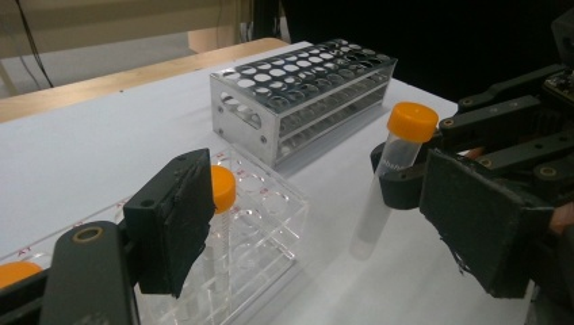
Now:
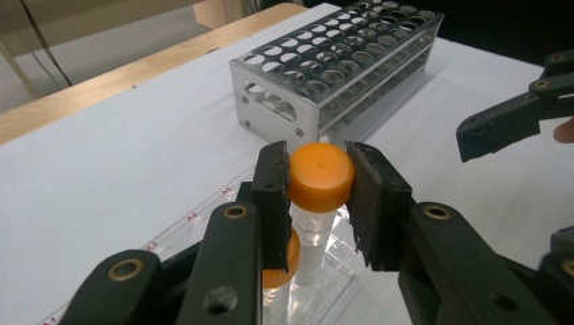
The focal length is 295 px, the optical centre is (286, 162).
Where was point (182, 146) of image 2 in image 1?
[158, 145]
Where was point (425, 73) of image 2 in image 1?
[383, 107]
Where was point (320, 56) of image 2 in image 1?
[291, 80]
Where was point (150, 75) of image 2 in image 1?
[138, 84]
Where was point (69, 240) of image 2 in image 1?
[41, 213]
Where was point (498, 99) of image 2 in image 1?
hidden
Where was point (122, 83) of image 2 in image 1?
[110, 87]
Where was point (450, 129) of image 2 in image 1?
hidden
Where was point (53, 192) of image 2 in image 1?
[31, 172]
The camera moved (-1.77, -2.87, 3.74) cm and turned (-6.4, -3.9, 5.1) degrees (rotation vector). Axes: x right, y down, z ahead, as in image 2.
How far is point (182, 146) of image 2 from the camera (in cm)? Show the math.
Match in image 1: (158, 145)
Lens distortion: small
Corrected for the turn = (158, 145) rotated by (6.4, 3.9, -5.1) degrees = (178, 123)
Parallax in y = 123 - 146 = -23 px
Pixels from centre = 123 - 162 = -39 px
Depth = (focal length · move down - pixels from centre · move ahead) / parallax = (295 · (-2.87) - (-39) · 3.74) / (-23) = (-846.65 - (-145.86)) / (-23) = -700.79 / (-23) = 30.5 cm
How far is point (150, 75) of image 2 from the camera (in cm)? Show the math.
Match in image 1: (138, 84)
Lens distortion: small
Corrected for the turn = (138, 84) rotated by (6.4, 3.9, -5.1) degrees = (150, 64)
Parallax in y = 64 - 75 = -11 px
Pixels from centre = 64 - 162 = -98 px
Depth = (focal length · move down - pixels from centre · move ahead) / parallax = (295 · (-2.87) - (-98) · 3.74) / (-11) = (-846.65 - (-366.52)) / (-11) = -480.13 / (-11) = 43.6 cm
